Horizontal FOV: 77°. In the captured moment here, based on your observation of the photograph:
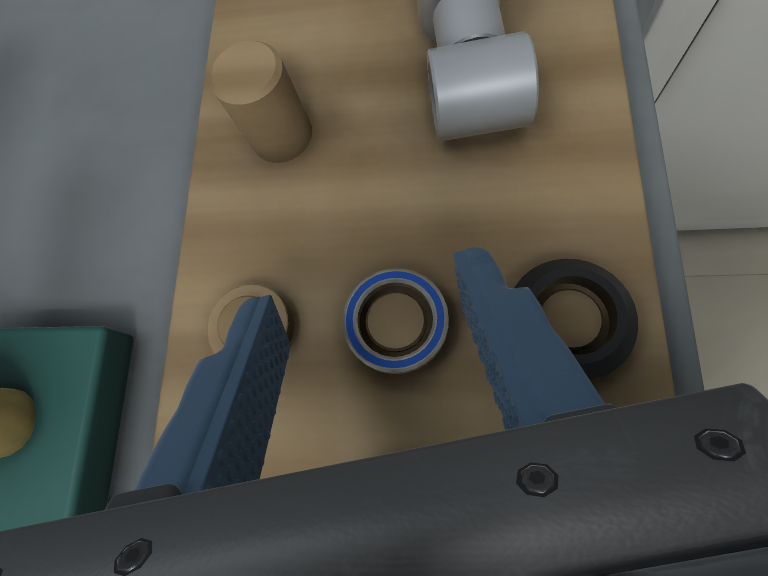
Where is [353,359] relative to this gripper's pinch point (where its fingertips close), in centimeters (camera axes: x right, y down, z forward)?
(-0.8, 2.5, 4.5)

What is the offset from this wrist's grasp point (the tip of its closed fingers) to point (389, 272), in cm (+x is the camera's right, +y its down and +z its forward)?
(0.7, -1.0, 3.8)

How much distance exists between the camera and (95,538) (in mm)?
64

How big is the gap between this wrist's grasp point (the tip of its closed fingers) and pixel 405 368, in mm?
39

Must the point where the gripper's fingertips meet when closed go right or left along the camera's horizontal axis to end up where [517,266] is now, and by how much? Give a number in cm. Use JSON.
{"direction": "right", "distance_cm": 6.0}

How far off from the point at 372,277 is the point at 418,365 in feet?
0.128

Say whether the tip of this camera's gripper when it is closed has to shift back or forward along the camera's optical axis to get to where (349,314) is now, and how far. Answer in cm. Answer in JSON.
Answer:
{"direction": "forward", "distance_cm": 3.5}

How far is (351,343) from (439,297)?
0.038m

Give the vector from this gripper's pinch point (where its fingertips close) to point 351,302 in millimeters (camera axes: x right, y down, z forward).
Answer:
(-8, 2, 37)

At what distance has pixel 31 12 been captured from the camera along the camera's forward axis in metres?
0.294

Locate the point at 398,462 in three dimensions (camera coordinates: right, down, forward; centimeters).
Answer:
(0.2, 2.3, 6.3)

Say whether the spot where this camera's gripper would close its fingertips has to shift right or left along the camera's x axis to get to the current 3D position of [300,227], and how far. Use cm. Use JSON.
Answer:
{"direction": "left", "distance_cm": 3.3}

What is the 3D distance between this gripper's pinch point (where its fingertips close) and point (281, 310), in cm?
6.0

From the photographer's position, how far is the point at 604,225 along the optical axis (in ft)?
0.655

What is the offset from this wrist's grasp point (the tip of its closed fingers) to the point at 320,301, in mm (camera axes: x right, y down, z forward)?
(-22, 2, 54)

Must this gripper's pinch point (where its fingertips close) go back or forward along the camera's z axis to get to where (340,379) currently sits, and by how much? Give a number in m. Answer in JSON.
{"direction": "forward", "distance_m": 0.043}

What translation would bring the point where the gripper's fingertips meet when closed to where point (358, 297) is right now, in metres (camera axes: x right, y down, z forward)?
(-0.005, 0.000, 0.037)

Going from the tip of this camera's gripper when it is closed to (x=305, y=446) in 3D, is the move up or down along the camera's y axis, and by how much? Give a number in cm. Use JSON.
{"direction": "down", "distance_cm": 5.8}

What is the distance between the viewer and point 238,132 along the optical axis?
0.237 meters

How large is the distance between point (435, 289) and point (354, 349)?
0.039 meters
